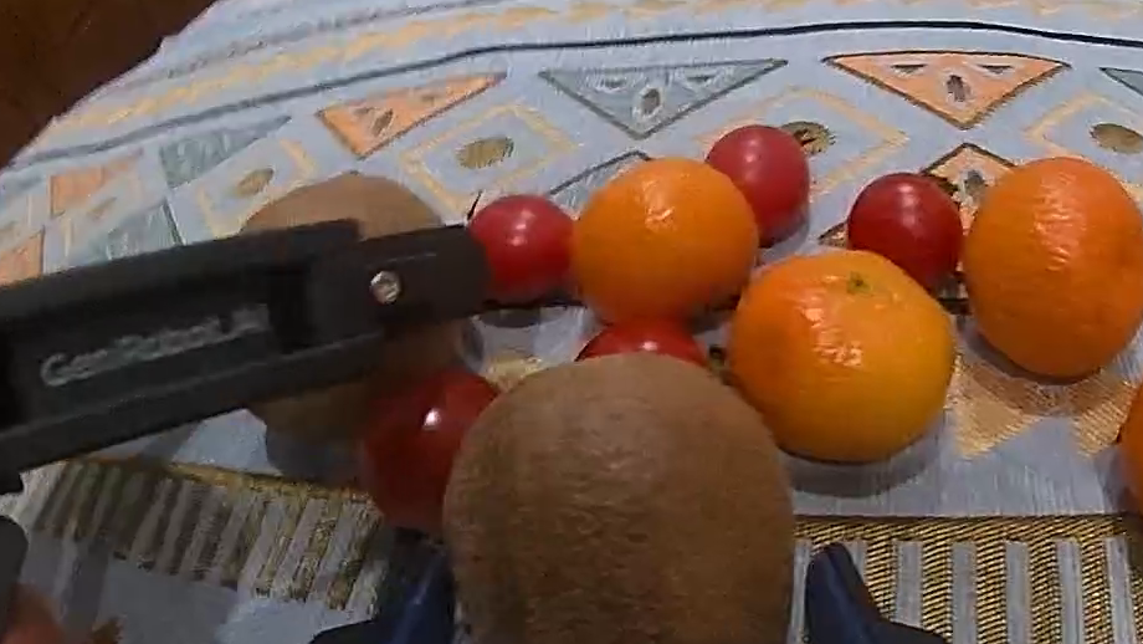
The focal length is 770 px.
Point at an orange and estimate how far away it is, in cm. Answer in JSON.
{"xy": [842, 349], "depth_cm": 13.2}
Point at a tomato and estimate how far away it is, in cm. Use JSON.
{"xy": [765, 164], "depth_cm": 18.0}
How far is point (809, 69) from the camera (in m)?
0.237
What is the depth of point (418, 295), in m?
0.128
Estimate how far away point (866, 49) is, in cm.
23.9
